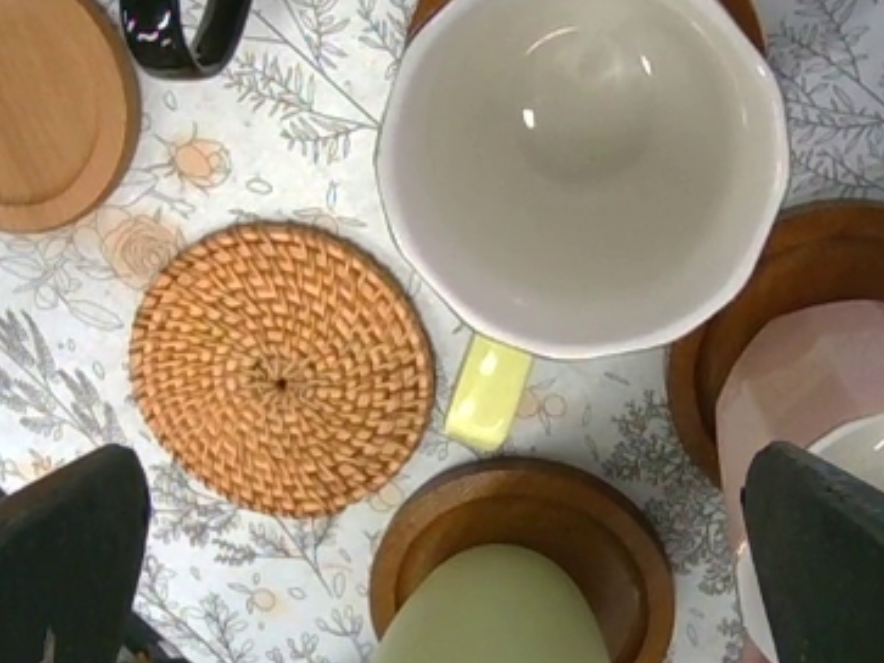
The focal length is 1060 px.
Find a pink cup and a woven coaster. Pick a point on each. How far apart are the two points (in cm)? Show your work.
Pink cup: pixel (860, 383), depth ≈ 23.7 cm
Woven coaster: pixel (278, 340), depth ≈ 36.2 cm
Difference across the image ≈ 15.2 cm
Depth difference = 36.2 - 23.7 = 12.5 cm
Straight-line distance = √(difference across the image² + depth difference²) = √(15.2² + 12.5²) = 19.7 cm
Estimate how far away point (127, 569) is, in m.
0.14
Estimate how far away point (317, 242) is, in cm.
34.9
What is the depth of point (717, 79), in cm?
21.9
